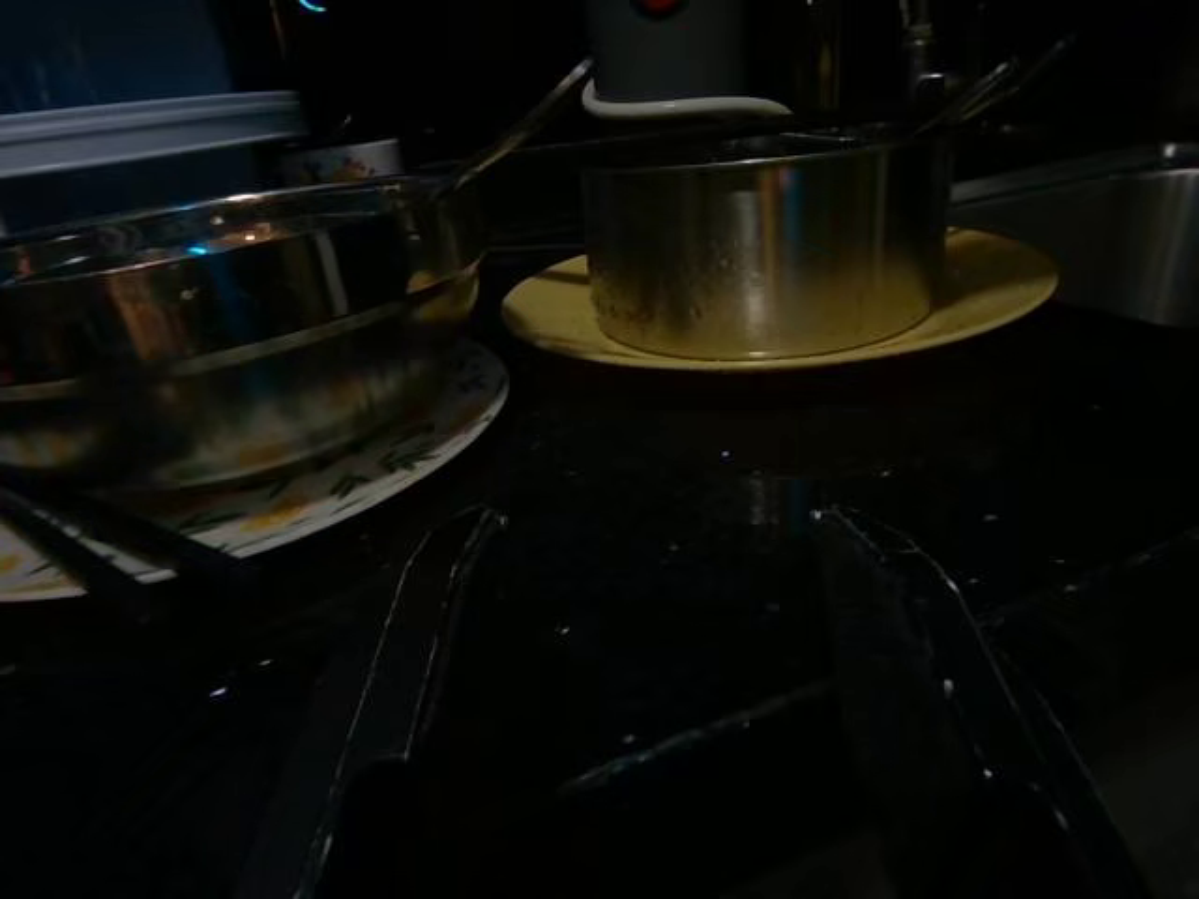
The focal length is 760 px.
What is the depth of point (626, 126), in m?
0.54
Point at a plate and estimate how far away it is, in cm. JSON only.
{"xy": [1001, 280], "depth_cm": 27.9}
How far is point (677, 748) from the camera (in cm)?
10.7
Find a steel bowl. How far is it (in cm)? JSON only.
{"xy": [731, 233], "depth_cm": 25.0}
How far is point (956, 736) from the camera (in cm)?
6.6
